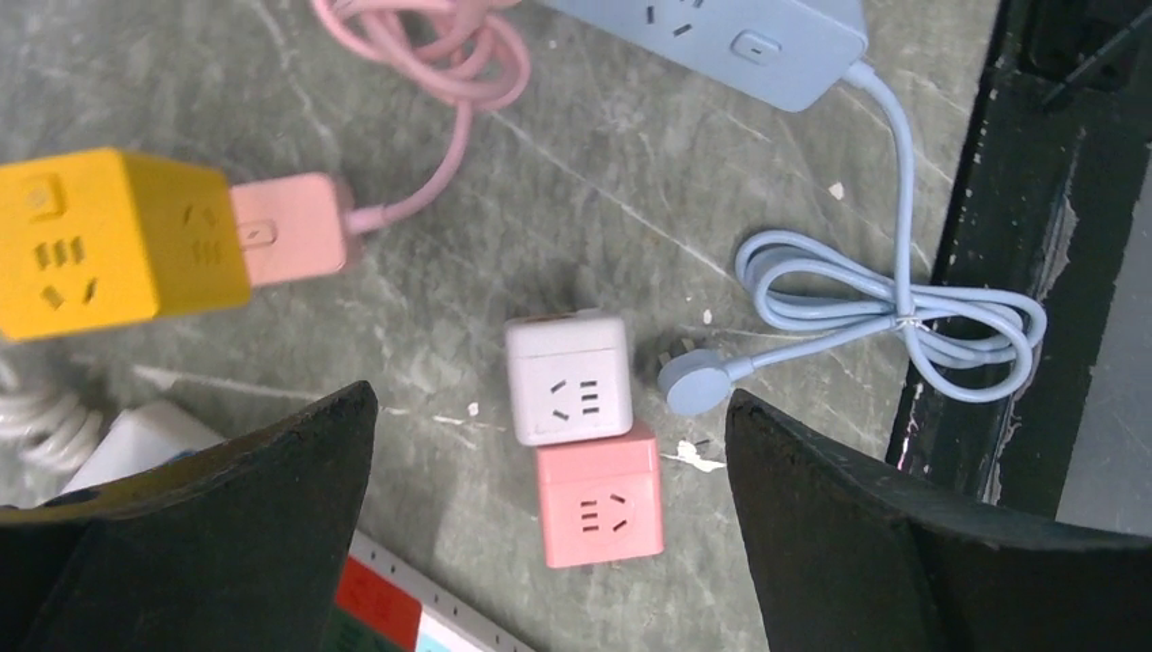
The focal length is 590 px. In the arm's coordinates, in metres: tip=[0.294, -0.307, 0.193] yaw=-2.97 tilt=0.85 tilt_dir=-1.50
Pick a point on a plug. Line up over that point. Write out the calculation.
Plug: pixel (569, 374)
Spot straight below the gripper: (531, 355)
Gap right in the image ≈ 0.018 m
Gap up in the image ≈ -0.009 m
Image right, in the arm's axes = (cos(yaw), sin(yaw)) = (cos(-2.97), sin(-2.97)) = (-0.985, -0.171)
Image up, in the arm's axes = (-sin(yaw), cos(yaw)) = (0.171, -0.985)
Move = gap right × image right + gap up × image up = 0.018 × (-0.985, -0.171) + (-0.009) × (0.171, -0.985) = (-0.019, 0.006) m
Target = tip + move = (0.294, -0.307) + (-0.019, 0.006) = (0.275, -0.301) m
Distance to move = √((-0.019)² + 0.006²) = 0.01992 m
Already lined up (within 0.02 m)? 0.01992 < 0.02, so yes
